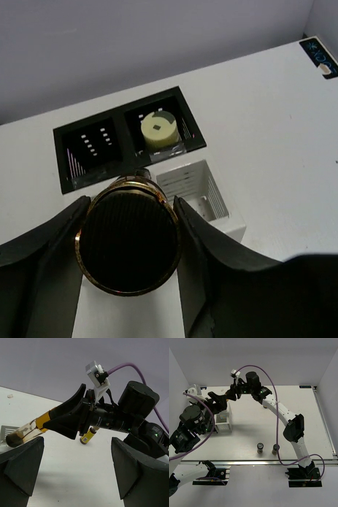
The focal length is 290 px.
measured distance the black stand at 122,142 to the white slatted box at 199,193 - 13.5 centimeters
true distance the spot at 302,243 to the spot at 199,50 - 41.7 centimeters
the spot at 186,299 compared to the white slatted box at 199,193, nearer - the spot at 186,299
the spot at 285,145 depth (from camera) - 48.5 centimeters
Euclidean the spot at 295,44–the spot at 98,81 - 40.6 centimeters
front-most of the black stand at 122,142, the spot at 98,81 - the black stand at 122,142
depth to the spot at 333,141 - 47.8 centimeters
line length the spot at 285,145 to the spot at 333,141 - 7.3 centimeters
